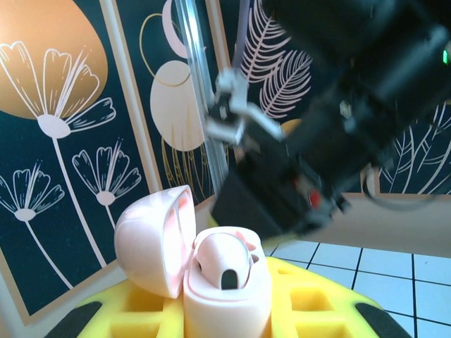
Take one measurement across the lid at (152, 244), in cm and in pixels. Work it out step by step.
Actual size ≈ 2.9 cm
Endpoints: (142, 287), (165, 190)
Size in pixels = sqrt((165 - 142)^2 + (287 - 190)^2) = 100 px
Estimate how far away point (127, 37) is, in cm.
63.8
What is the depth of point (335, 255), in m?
0.648
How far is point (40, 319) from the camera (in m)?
0.475
